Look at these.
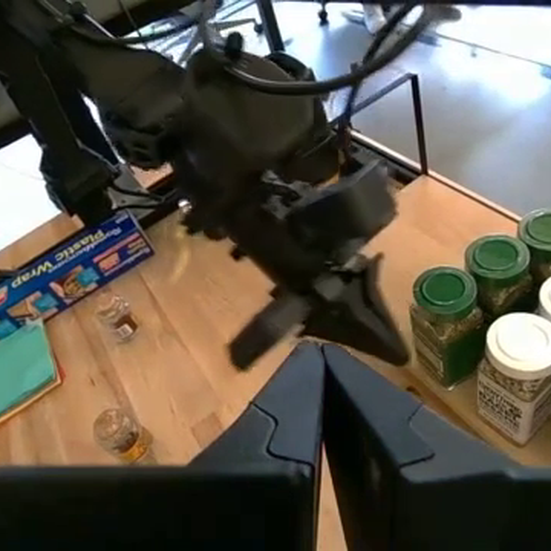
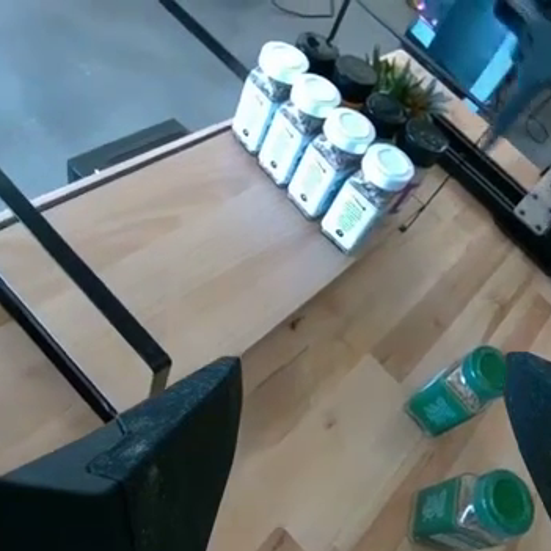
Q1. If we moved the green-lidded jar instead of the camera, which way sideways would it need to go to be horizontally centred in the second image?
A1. left

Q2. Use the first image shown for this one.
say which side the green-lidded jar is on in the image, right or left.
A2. right

